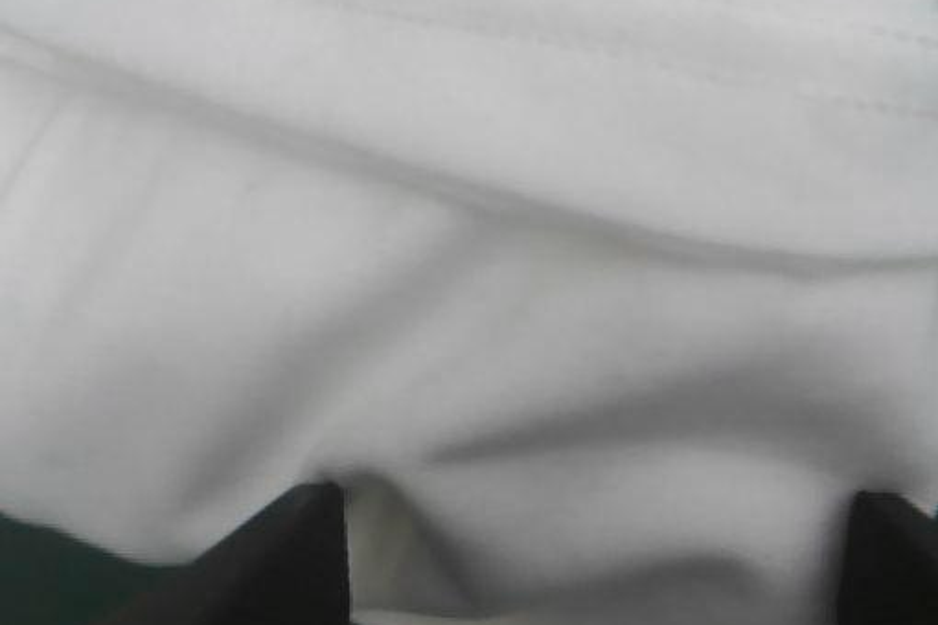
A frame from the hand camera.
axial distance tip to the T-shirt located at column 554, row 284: 1.1 cm
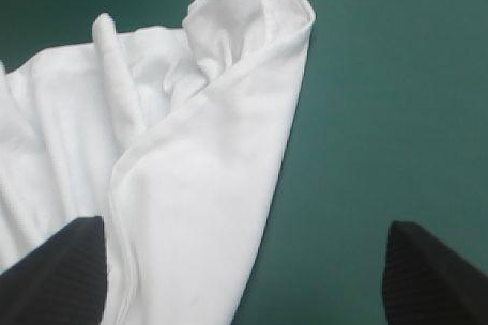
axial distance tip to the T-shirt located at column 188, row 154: 17.3 cm
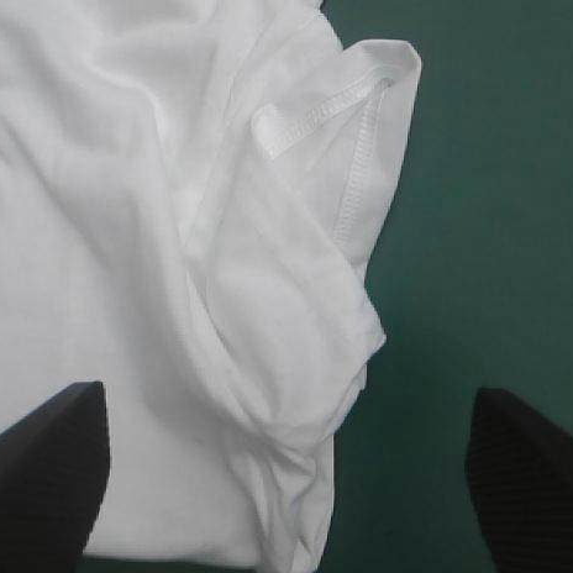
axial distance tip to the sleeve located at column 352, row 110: 16.7 cm
